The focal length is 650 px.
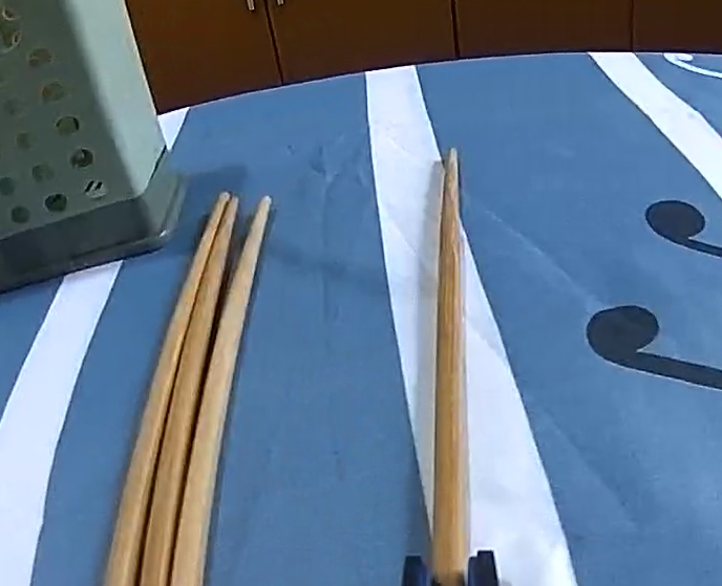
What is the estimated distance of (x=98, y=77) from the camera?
0.202 m

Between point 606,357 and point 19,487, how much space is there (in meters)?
0.168

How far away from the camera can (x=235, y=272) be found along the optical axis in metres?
0.213

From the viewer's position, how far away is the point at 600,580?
0.113 meters

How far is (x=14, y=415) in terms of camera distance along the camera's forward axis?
0.185 metres

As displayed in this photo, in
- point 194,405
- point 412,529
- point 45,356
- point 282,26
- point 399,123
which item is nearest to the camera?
point 412,529

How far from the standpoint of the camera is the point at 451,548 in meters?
0.122

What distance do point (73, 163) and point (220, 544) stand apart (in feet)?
0.506

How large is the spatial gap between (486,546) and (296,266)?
0.119 metres

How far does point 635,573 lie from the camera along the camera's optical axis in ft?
0.368

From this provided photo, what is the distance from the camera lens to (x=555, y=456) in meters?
0.139

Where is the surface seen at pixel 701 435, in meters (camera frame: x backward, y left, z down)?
(-0.135, -0.081, 0.032)

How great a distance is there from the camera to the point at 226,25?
123.2 cm

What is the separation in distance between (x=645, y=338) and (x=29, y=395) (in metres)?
0.190

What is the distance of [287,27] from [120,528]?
50.20 inches

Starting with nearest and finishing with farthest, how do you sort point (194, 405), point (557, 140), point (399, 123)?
point (194, 405) < point (557, 140) < point (399, 123)

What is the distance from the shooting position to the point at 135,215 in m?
0.237

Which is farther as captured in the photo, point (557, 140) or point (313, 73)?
point (313, 73)

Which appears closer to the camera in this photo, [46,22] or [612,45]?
[46,22]

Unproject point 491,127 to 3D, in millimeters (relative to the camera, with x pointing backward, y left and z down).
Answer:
(-279, -56, -75)

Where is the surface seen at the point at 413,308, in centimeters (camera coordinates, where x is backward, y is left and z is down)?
(-18.8, -1.5, 0.5)

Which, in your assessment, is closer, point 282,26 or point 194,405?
point 194,405

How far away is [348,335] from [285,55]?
123.4 centimetres
